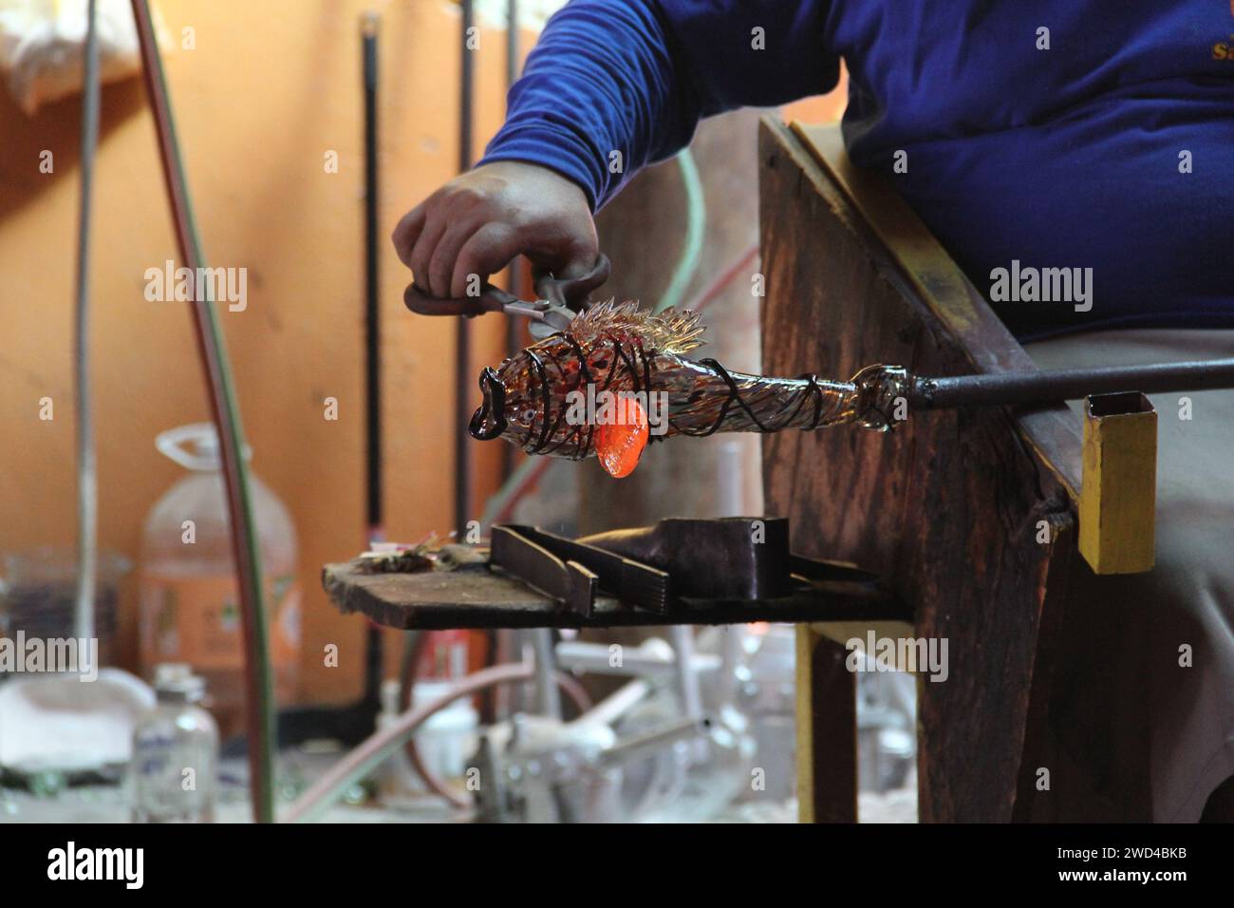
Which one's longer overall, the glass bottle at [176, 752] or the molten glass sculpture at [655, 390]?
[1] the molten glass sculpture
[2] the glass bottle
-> [1] the molten glass sculpture
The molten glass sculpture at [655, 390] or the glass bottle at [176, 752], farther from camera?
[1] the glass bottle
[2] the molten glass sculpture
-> [1] the glass bottle
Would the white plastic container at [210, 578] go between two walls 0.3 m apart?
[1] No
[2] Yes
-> [2] Yes
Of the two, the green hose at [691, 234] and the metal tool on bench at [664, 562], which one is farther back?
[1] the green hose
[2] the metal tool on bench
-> [1] the green hose
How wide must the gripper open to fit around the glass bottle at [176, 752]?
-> 0.1 m
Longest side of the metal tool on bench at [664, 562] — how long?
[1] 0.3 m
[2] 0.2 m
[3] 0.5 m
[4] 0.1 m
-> [1] 0.3 m
